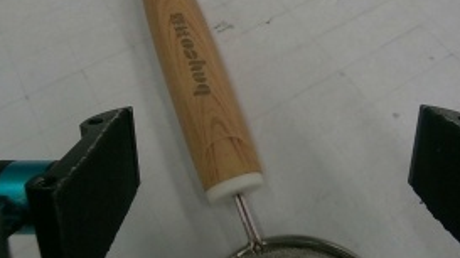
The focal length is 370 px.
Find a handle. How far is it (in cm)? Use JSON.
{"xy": [214, 129], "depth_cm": 12.4}
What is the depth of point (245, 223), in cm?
12.7
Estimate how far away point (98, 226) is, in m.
0.075
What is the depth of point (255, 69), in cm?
15.7
